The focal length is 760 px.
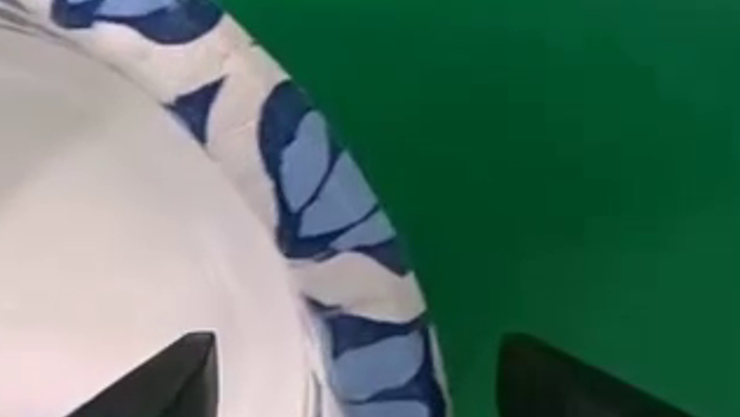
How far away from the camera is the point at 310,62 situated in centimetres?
13.1

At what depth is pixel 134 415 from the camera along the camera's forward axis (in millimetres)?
75

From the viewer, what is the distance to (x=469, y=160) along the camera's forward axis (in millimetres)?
133

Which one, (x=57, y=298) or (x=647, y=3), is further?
(x=57, y=298)

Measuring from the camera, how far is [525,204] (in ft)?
0.44

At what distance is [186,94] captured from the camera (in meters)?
0.08

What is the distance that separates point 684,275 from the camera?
13.4cm

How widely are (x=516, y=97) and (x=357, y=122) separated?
0.03 meters

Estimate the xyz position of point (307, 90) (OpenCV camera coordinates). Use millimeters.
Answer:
(-11, -21, 133)

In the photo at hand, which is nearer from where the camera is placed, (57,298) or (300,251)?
(300,251)

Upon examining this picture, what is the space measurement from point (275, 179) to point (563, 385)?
4.0 cm

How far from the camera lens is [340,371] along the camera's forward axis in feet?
0.30

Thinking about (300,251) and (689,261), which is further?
(689,261)

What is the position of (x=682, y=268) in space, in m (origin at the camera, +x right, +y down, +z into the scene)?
(0.052, 0.010, 0.134)

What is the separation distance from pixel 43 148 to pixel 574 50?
0.306ft

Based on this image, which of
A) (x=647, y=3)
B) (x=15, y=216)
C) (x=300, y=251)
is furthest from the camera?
(x=15, y=216)

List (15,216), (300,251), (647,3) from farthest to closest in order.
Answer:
(15,216), (647,3), (300,251)

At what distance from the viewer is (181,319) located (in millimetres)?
143

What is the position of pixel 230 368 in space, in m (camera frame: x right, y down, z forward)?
(-0.027, 0.030, 0.141)

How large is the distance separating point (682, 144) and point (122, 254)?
0.325 ft

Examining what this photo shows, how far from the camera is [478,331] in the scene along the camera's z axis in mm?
145

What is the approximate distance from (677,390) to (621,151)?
0.05 m
